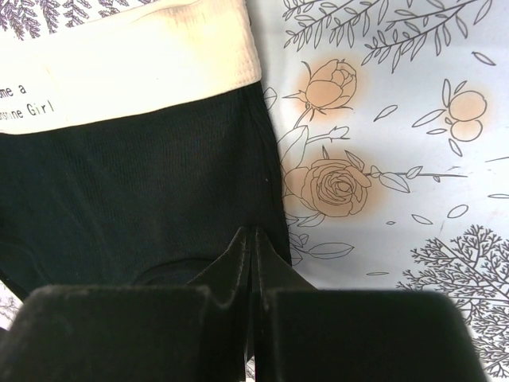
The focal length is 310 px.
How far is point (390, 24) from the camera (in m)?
0.098
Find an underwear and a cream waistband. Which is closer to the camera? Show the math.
Underwear: pixel (133, 179), depth ≈ 15.9 cm
Cream waistband: pixel (163, 53), depth ≈ 12.2 cm
Compare the depths: 12.2 < 15.9
Closer to the camera: cream waistband
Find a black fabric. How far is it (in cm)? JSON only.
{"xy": [117, 202], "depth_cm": 17.2}
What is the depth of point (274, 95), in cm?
12.2
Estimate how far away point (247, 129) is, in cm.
12.5
